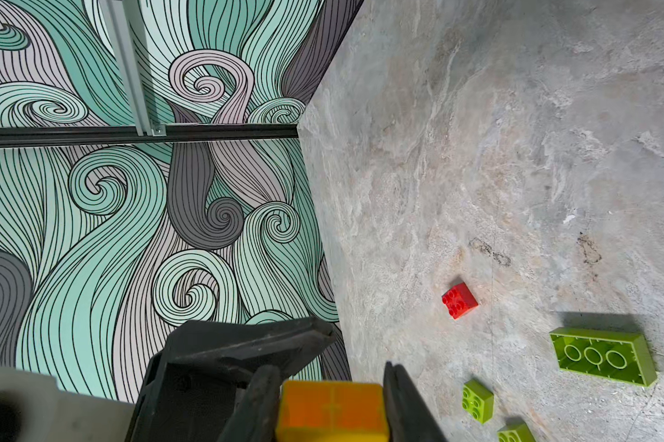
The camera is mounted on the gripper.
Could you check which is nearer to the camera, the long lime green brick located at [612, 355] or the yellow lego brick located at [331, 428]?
It's the yellow lego brick.

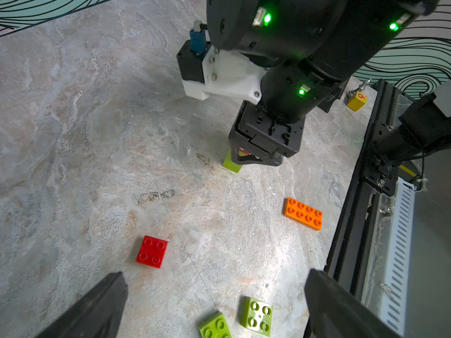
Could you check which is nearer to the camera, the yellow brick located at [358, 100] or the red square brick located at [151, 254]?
It's the red square brick.

